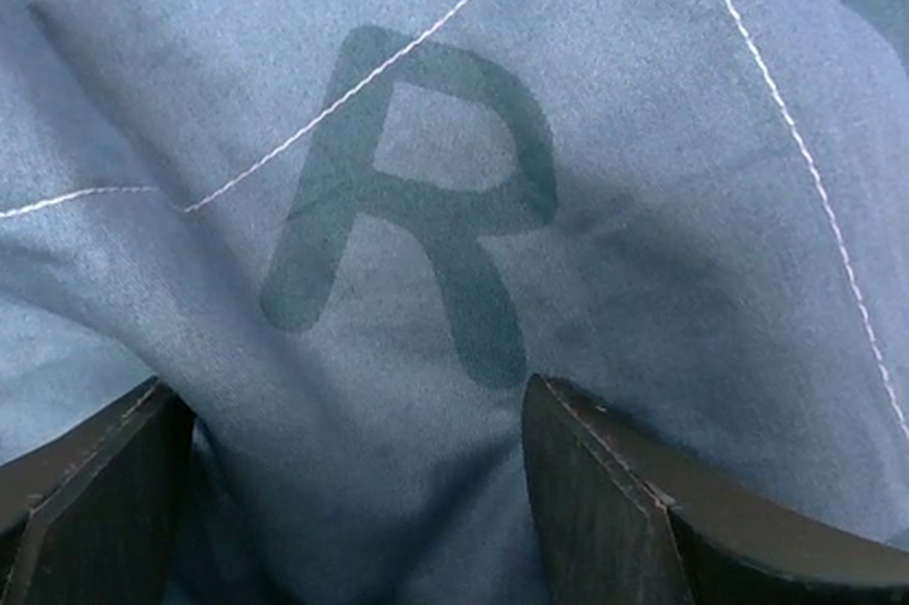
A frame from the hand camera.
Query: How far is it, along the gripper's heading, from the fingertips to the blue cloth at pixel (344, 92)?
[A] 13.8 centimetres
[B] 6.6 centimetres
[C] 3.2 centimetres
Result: [C]
